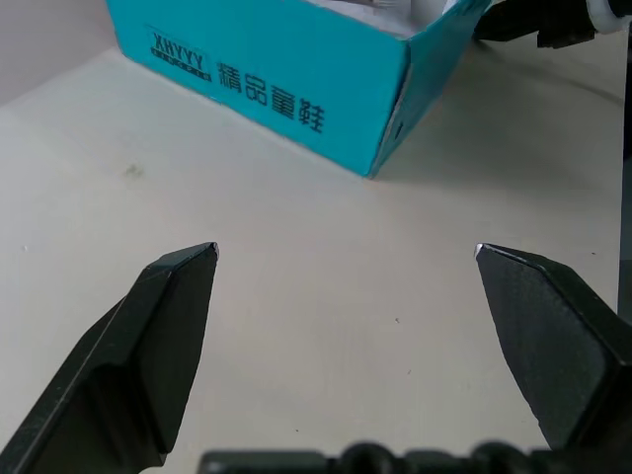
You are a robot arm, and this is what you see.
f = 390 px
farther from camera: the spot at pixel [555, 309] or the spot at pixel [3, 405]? spot at pixel [3, 405]
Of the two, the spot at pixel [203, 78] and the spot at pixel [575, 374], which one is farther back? spot at pixel [203, 78]
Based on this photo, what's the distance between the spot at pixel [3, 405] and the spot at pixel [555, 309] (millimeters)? 187
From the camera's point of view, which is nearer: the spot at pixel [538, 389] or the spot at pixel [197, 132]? spot at pixel [538, 389]
